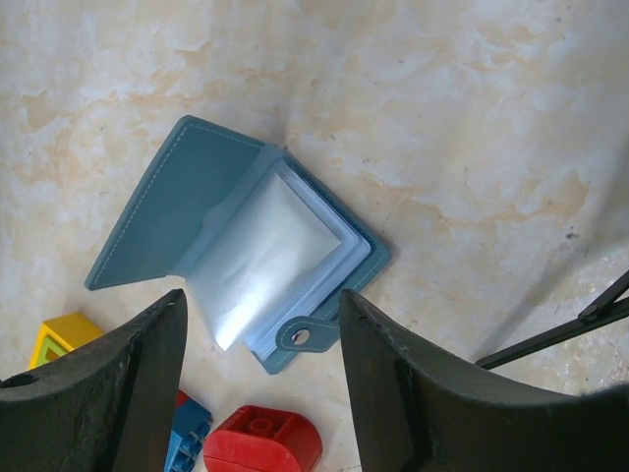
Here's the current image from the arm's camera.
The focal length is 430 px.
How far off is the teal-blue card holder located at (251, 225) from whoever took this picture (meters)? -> Maybe 0.239 meters.
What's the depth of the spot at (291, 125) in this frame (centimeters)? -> It's 23.9 centimeters away.
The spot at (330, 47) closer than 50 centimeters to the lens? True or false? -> True
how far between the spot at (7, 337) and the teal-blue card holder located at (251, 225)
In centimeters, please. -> Roughly 27.5 centimeters.
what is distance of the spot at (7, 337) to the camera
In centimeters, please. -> About 34.7 centimeters.
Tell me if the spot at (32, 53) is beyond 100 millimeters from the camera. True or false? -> True
